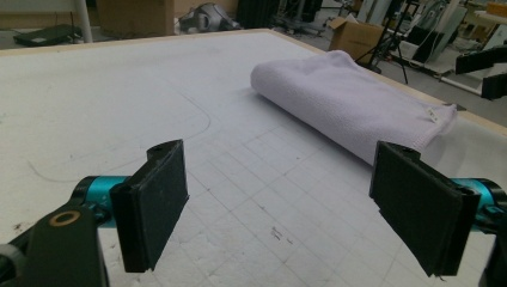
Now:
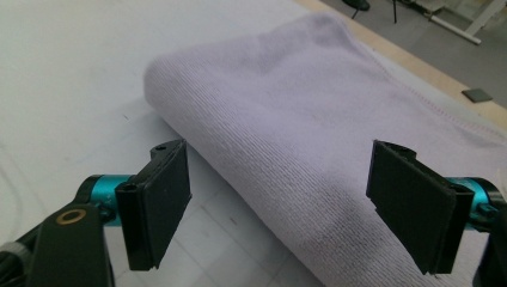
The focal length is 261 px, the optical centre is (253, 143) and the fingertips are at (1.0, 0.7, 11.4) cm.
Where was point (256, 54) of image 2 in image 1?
[302, 66]
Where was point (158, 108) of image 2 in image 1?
[257, 88]
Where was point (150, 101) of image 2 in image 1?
[253, 85]
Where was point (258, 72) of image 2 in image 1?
[304, 73]
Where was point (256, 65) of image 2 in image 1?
[302, 70]
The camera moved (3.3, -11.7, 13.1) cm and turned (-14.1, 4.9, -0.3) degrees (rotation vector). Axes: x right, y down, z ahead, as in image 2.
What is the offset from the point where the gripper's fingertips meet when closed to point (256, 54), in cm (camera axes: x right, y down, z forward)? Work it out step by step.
Match in image 1: (302, 66)
Lens distortion: small
Corrected for the turn = (302, 66) rotated by (14.1, -4.9, 0.3) degrees = (284, -9)
Disparity in y = -9 − 54 = -63 px
Pixels from centre = -9 − 143 = -152 px
Depth = (focal length × move down − pixels from centre × move ahead) ÷ disparity = (261 × (-11.7) − (-152) × 13.1) ÷ (-63) = (-3053.7 − (-1991.2)) ÷ (-63) = -1062.5 ÷ (-63) = 16.9 cm
Right of the camera = (x − centre x) × depth ÷ focal length = (256 − 253) × 16.9 ÷ 261 = 0.2 cm
Down from the camera = (y − centre y) × depth ÷ focal length = (54 − 143) × 16.9 ÷ 261 = -5.8 cm
Offset = (right, down, depth) − fingertips = (0.2, -5.8, 16.9) − (1.0, 0.7, 11.4) = (-0.8, -6.5, 5.5) cm
Would closing now pinch that exact spot? no
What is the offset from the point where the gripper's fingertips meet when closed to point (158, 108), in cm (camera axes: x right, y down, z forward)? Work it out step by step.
Match in image 1: (257, 88)
Lens distortion: small
Corrected for the turn = (257, 88) rotated by (14.1, -4.9, 0.3) degrees = (234, 15)
Disparity in y = 15 − 108 = -93 px
Pixels from centre = 15 − 143 = -128 px
Depth = (focal length × move down − pixels from centre × move ahead) ÷ disparity = (261 × (-11.7) − (-128) × 13.1) ÷ (-93) = (-3053.7 − (-1676.8)) ÷ (-93) = -1376.9 ÷ (-93) = 14.8 cm
Right of the camera = (x − centre x) × depth ÷ focal length = (158 − 253) × 14.8 ÷ 261 = -5.4 cm
Down from the camera = (y − centre y) × depth ÷ focal length = (108 − 143) × 14.8 ÷ 261 = -2.0 cm
Offset = (right, down, depth) − fingertips = (-5.4, -2.0, 14.8) − (1.0, 0.7, 11.4) = (-6.4, -2.7, 3.4) cm
Would closing now pinch that exact spot? no
